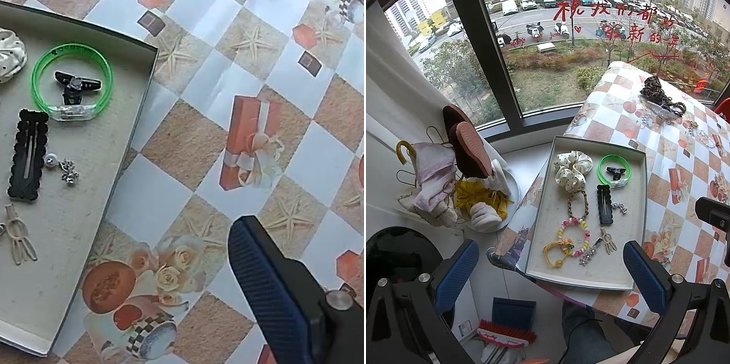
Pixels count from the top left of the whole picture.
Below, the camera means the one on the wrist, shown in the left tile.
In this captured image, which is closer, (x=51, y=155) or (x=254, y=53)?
(x=51, y=155)

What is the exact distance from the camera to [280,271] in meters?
0.098

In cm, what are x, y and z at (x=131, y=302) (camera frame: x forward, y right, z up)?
(33.9, -4.2, -11.0)

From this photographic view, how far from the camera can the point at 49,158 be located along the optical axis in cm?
32.7

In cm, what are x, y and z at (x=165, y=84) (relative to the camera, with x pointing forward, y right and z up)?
(36.2, -1.5, 9.3)

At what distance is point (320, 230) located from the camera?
0.374 metres

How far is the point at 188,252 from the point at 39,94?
20.1 centimetres

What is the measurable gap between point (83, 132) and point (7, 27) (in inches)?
5.28

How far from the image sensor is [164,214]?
0.351 metres

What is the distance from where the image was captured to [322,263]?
371 millimetres

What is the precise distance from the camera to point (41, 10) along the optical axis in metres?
0.312

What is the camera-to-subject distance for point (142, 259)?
344 millimetres

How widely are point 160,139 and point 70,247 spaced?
12.8 cm

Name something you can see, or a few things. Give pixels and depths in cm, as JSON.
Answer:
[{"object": "tray", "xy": [104, 187], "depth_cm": 34.1}]

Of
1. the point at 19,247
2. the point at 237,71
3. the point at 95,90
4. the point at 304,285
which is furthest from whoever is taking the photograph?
the point at 237,71

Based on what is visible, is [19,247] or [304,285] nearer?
[304,285]

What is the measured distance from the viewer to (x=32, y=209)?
0.326m

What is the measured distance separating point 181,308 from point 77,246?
0.370 ft
